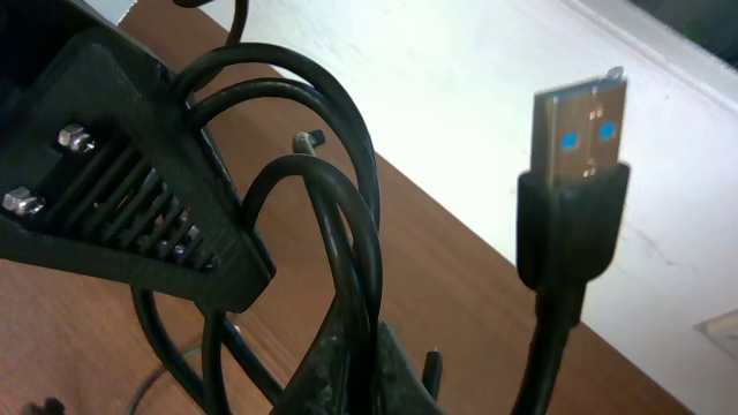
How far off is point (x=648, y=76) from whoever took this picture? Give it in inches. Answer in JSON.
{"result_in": 17.4}
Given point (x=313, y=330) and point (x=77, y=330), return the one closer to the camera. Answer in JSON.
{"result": "point (x=77, y=330)"}
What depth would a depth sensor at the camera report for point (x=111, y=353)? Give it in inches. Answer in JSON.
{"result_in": 14.7}
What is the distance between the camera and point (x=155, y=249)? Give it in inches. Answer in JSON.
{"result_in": 4.2}
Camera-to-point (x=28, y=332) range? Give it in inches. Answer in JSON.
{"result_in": 14.1}
